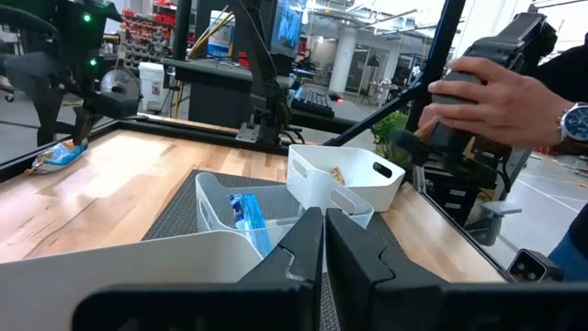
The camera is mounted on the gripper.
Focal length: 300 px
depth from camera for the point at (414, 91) 70.5 cm from the camera.
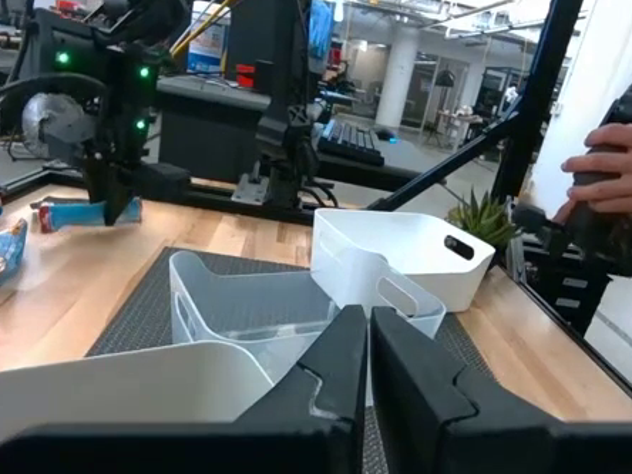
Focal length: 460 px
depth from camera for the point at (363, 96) 407.3 cm from the camera.
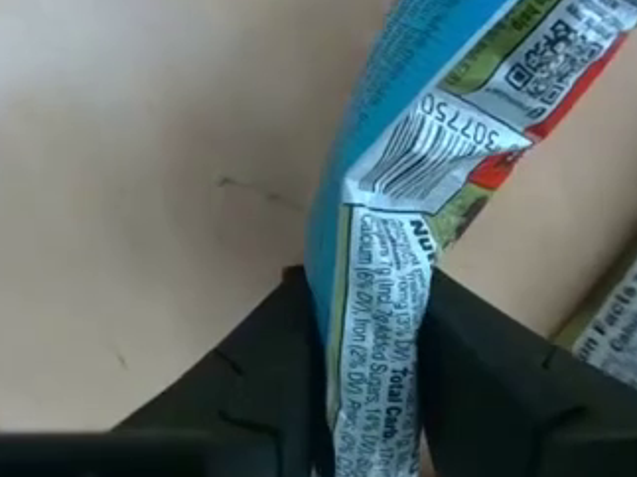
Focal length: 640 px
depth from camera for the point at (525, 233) 12.7 cm from the camera.
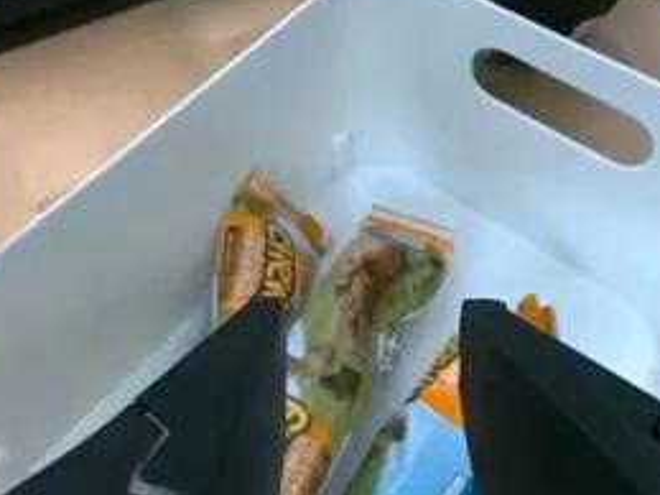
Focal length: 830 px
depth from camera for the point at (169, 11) 34.4 cm from the camera.
